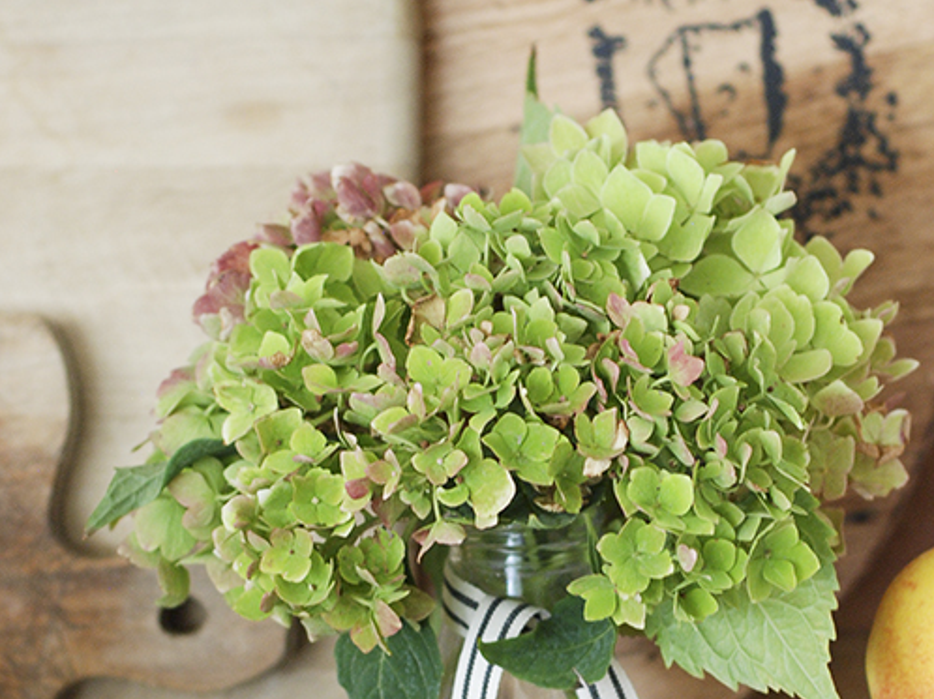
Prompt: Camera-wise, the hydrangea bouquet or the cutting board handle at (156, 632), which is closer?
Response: hydrangea bouquet

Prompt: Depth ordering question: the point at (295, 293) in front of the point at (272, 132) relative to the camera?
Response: yes

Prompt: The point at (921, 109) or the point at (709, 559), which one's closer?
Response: point at (709, 559)

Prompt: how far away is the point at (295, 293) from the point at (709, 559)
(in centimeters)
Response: 13.4

